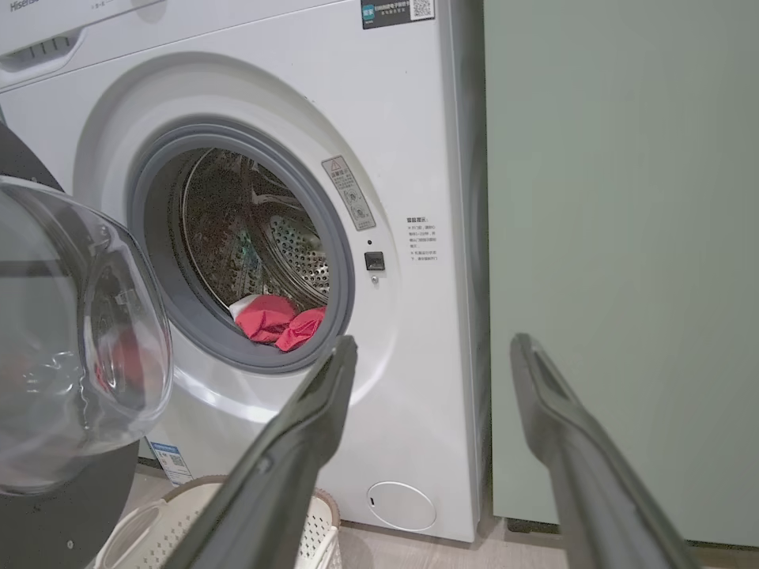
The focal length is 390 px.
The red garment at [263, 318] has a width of 9 centimetres.
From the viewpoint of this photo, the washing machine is 44 centimetres away.
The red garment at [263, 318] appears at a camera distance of 65 centimetres.
